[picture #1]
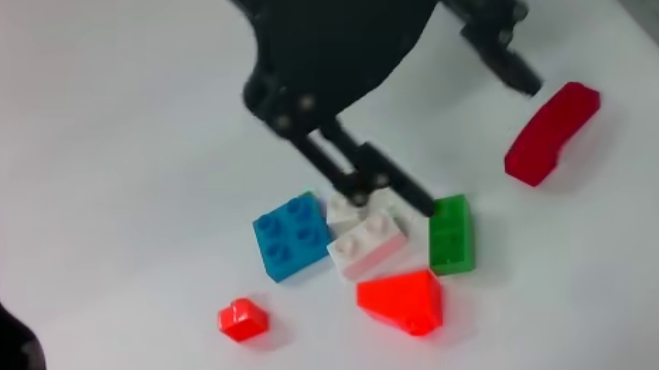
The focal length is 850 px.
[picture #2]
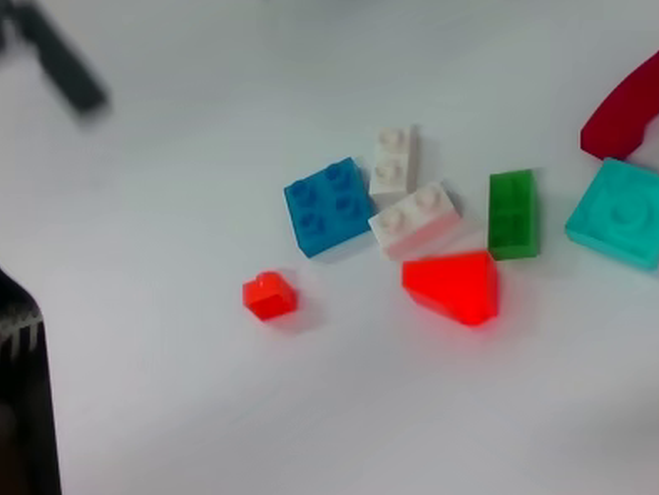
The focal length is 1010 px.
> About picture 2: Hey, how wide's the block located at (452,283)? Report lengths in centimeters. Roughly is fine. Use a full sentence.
To grasp the block located at (452,283), the gripper must open about 2cm.
